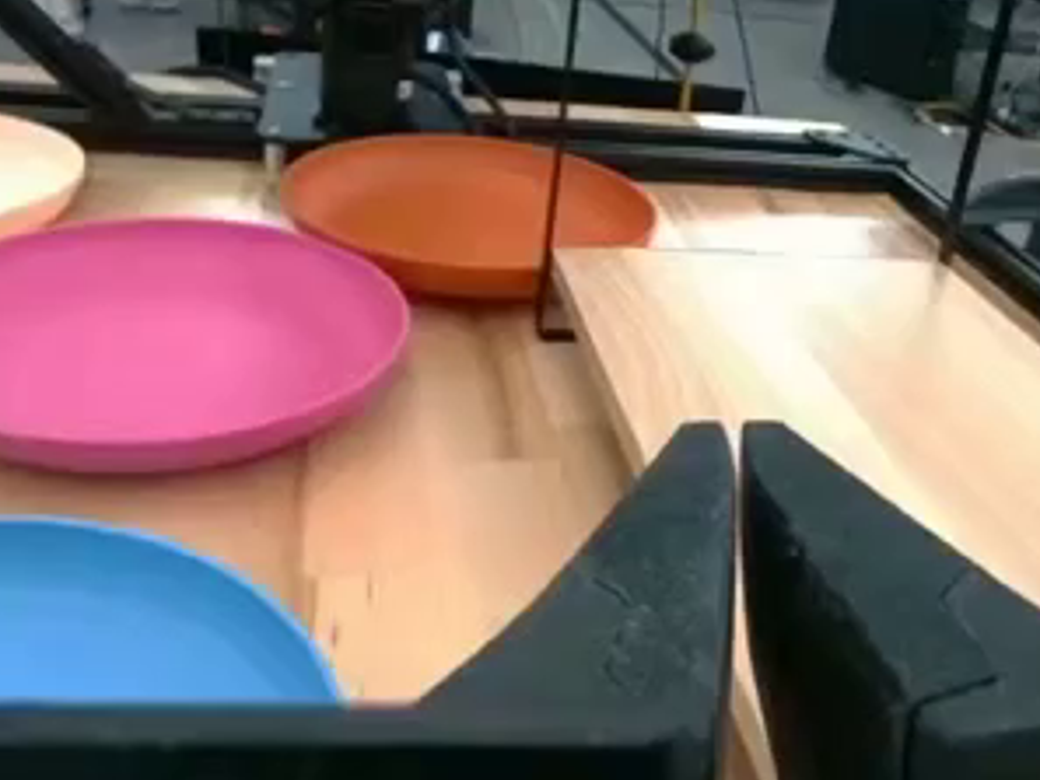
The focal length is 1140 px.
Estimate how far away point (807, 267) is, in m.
0.540
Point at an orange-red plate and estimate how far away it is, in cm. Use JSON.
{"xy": [456, 208], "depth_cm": 64.7}
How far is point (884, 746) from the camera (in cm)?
6.1
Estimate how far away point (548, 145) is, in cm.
78.3
